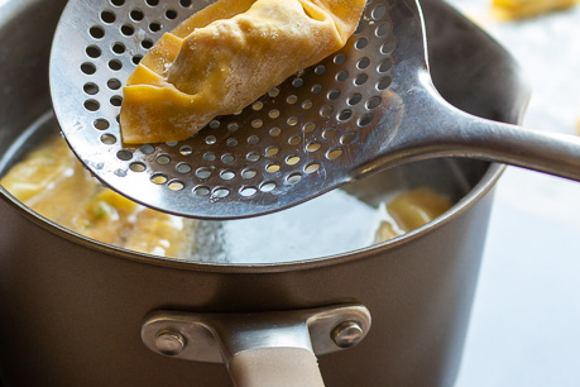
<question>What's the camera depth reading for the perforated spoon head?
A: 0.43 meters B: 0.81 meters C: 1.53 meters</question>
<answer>A: 0.43 meters</answer>
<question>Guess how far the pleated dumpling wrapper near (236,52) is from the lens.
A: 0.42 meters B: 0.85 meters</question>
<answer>A: 0.42 meters</answer>
